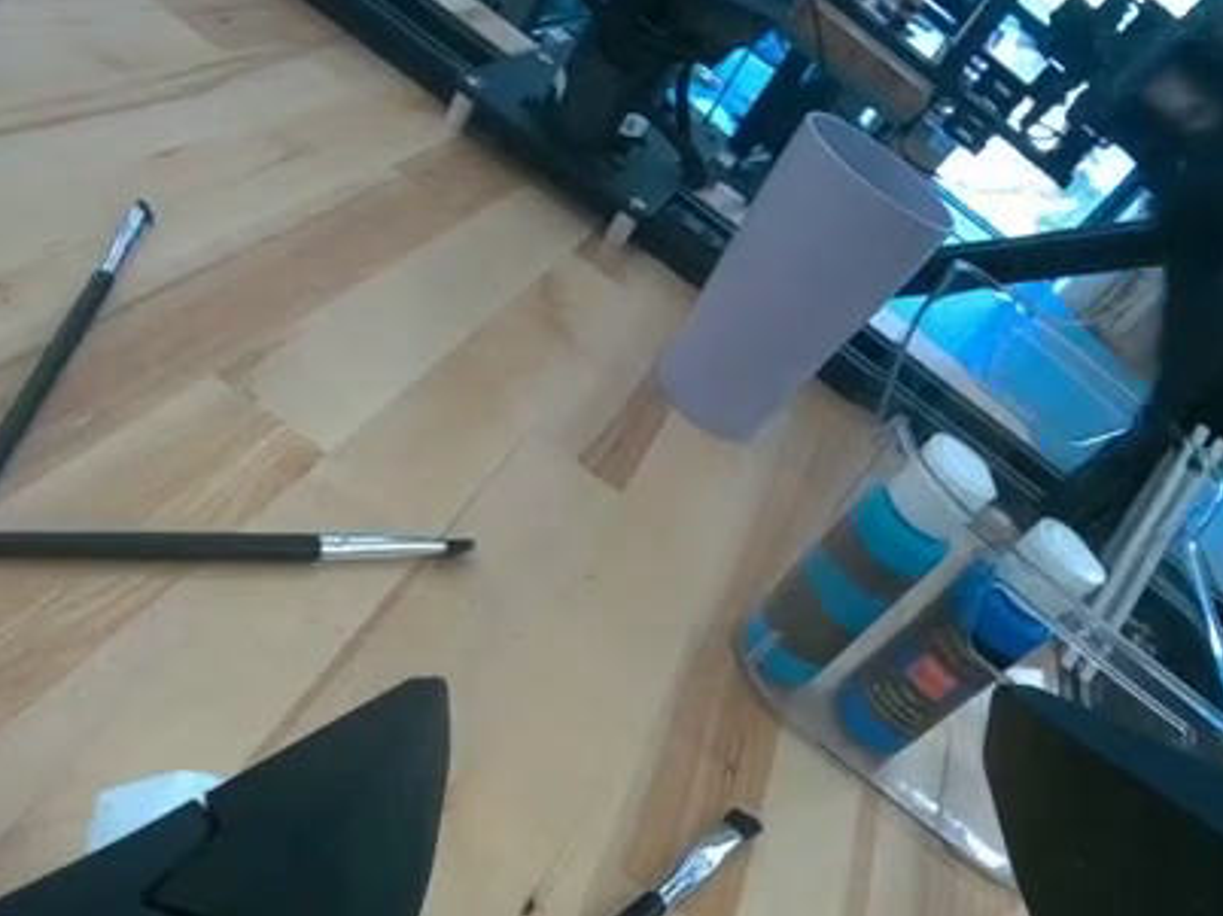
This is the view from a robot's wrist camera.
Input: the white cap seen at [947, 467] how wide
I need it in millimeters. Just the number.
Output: 30
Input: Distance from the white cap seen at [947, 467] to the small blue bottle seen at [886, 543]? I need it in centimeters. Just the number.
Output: 3.0
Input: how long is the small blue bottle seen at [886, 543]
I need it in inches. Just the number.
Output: 4.1
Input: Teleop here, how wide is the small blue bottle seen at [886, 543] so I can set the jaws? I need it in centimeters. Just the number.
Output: 3.1
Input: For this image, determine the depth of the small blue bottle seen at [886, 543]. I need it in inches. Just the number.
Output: 12.3
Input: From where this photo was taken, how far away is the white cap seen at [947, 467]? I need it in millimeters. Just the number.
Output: 301
